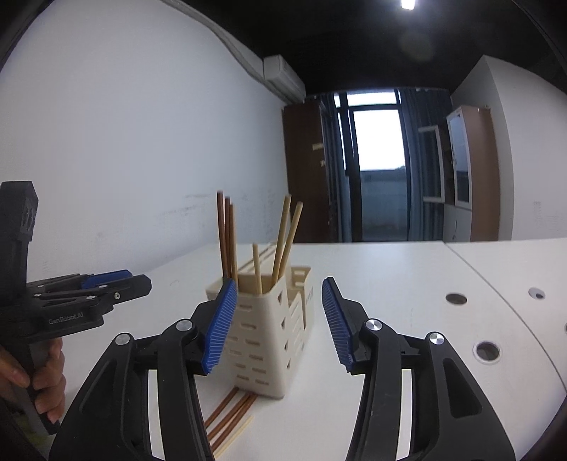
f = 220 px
Operator: Find the depth of point x=381, y=353. (in cm) No need to be exact.
Robot: 6 centimeters.
Operator: Can you tell how far point x=449, y=300 is from the camera (cm)? No need to be exact.
Robot: 36 centimeters.
Operator: So how far away from us is point x=262, y=63 in this picture (cm)? No need to be exact.
Robot: 169 centimeters.
Operator: Please estimate how far point x=449, y=300 lies from point x=305, y=62. (in cm) No need to be exact.
Robot: 264 centimeters.
Operator: How far is point x=368, y=105 from me, looking through this camera (cm)? No need to be exact.
Robot: 262 centimeters.
Operator: How much farther off is point x=418, y=231 than point x=305, y=62 (cm)? No need to be exact.
Robot: 67 centimeters.
